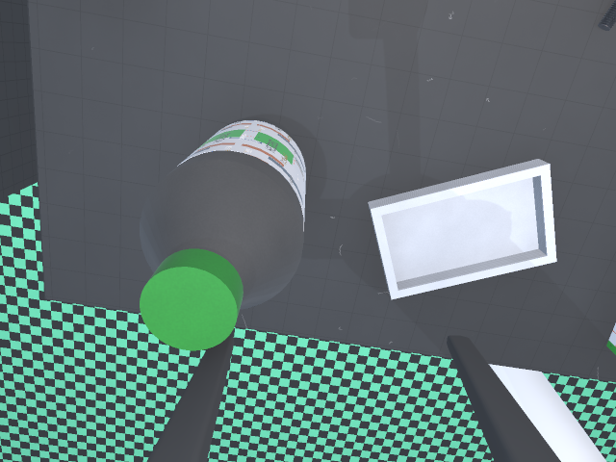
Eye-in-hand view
what's the in-plane offset to the bottle from the tool tip's line
Answer: left: 0.041 meters, up: 0.035 meters
Lining up with the spot at pixel [272, 141] — what's the left/right and up/down move for the gripper?
Answer: left: 0.031 meters, up: 0.046 meters
Side offset from my fingertips to the tray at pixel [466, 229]?
Answer: right: 0.101 meters
Estimate the sideways and vertical offset of the spot at pixel [354, 72] from the gripper's line of sight.
Answer: right: 0.017 meters, up: 0.076 meters
I'd like to know the vertical offset, gripper frame, from my fingers' line to the spot at pixel [204, 162].
Answer: up: 0.052 meters
how far away is the spot at pixel [204, 162] from the camera in this shot
Answer: 0.174 meters
